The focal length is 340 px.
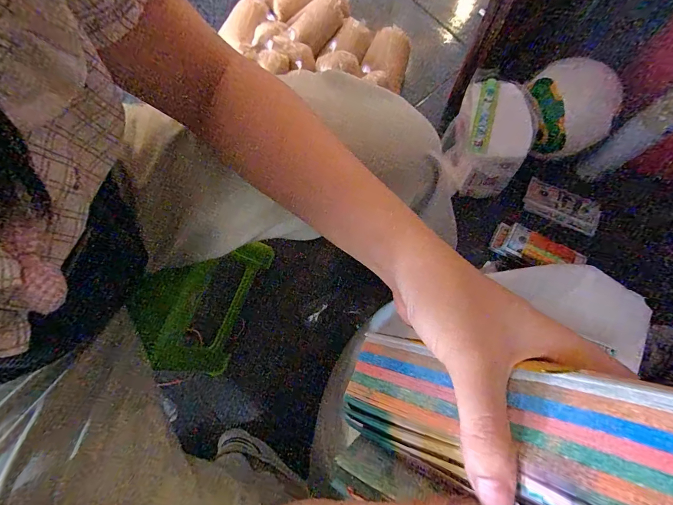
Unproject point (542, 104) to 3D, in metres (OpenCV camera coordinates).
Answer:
(0.387, -0.279, 0.637)

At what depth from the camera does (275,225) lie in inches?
15.18

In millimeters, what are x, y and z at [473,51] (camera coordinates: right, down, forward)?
(337, -494, 831)

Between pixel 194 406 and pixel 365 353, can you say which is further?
pixel 194 406

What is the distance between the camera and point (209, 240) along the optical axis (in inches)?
15.02

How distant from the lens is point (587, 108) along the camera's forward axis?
0.66 metres

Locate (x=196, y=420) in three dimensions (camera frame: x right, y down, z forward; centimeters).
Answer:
(-14.1, 16.8, 33.9)

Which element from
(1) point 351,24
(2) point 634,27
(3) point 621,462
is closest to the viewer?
(3) point 621,462

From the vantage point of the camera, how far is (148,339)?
0.36 metres

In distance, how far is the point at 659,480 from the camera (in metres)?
0.11

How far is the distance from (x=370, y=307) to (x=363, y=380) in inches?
7.78

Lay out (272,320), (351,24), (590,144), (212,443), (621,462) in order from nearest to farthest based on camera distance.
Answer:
(621,462)
(212,443)
(272,320)
(590,144)
(351,24)

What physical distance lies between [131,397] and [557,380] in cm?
36.0

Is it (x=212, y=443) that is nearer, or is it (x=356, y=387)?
(x=356, y=387)

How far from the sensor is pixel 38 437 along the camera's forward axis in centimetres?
28.2

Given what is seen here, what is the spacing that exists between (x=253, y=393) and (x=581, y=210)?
75.7 cm

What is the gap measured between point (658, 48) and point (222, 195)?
2.389 feet

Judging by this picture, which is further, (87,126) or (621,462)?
(87,126)

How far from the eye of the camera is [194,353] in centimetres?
37.1

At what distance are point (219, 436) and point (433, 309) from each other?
0.28 m

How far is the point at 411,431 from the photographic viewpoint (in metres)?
0.17

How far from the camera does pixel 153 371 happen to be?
0.35 meters

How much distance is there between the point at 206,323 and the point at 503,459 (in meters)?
0.33
